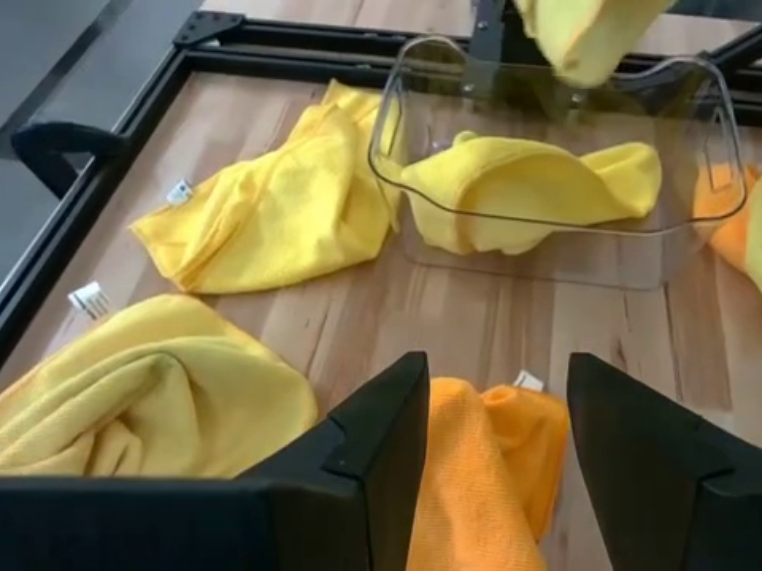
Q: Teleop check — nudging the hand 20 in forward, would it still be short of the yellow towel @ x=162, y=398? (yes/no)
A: No.
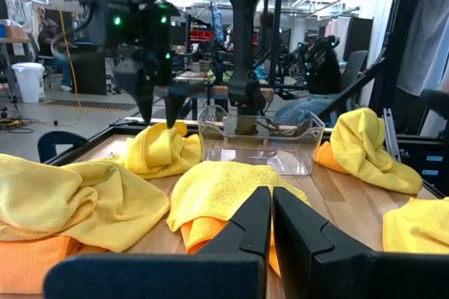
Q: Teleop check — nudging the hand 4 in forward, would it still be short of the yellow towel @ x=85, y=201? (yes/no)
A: Yes.
